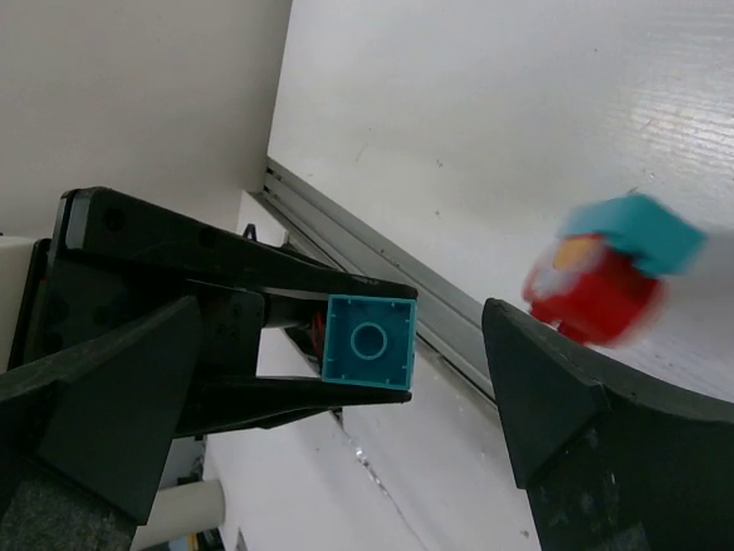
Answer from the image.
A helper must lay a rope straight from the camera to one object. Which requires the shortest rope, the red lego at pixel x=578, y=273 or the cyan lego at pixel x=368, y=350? the cyan lego
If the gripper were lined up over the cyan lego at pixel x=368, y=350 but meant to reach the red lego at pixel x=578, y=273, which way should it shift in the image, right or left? right
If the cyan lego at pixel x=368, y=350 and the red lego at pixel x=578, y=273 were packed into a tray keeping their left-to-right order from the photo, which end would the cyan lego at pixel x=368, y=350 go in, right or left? left
